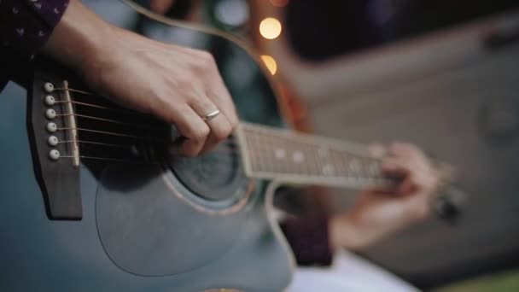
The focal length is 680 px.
**Question:** what is distance of the guitar sound hole at x=212, y=172 to the camera
Give it in cm. Tell me briefly.
**Answer:** The depth is 86.7 cm.

**Question:** Check if the guitar neck at x=306, y=159 is closer to camera than pixel x=175, y=112. (yes/no)
**Answer:** No.

**Question:** Checking: how far is the guitar bridge at x=55, y=146 from my camera right now? Give it in cm. Tell me briefly.
**Answer:** 72.8 cm from the camera.

**Question:** camera to pixel x=195, y=240 distance pls
Give it in cm. Tell me briefly.
**Answer:** 82.0 cm.

**Question:** how far away is pixel x=235, y=242 from the camera in this shot
Give it in cm. Tell me briefly.
**Answer:** Close to 85.8 cm.

**Question:** Is pixel x=101, y=208 at less than 100 cm from the camera? (yes/no)
**Answer:** Yes.

**Question:** Compute the norm of the vector from the guitar bridge at x=55, y=146 to pixel x=195, y=240. Give it in cm. Tell me briefly.
**Answer:** Approximately 20.4 cm.

